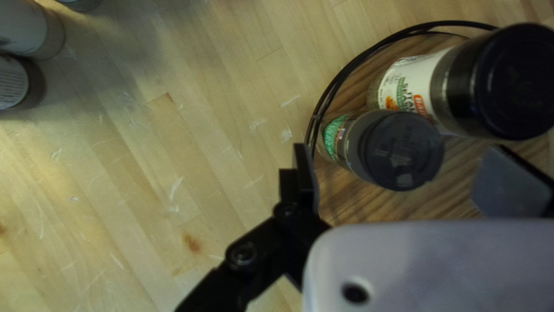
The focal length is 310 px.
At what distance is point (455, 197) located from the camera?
0.928ft

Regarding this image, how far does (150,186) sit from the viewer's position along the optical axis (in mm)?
281

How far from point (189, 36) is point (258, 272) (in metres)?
0.235

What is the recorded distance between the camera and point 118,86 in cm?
27.0

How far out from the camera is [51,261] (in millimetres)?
281

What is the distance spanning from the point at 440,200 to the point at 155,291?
0.283m

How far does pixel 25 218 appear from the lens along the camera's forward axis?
27.5cm

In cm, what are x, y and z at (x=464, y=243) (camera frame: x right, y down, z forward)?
(4.7, 2.2, 7.4)

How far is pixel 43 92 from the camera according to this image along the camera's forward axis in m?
0.264

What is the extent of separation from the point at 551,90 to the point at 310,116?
174 millimetres

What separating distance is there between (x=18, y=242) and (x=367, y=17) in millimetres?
380

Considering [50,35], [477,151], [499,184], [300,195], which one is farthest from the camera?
[477,151]

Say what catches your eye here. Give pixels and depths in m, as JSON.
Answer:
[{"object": "larger black-capped jar", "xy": [513, 81], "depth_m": 0.139}, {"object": "small dark-capped spice jar", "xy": [398, 151], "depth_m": 0.153}]

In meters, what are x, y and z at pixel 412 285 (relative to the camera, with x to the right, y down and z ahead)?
(0.030, 0.028, 0.065)

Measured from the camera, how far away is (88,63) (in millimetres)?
266

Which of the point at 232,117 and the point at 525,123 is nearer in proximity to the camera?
the point at 525,123

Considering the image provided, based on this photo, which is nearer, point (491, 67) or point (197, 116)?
point (491, 67)

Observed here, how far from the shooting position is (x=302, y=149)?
0.445 feet
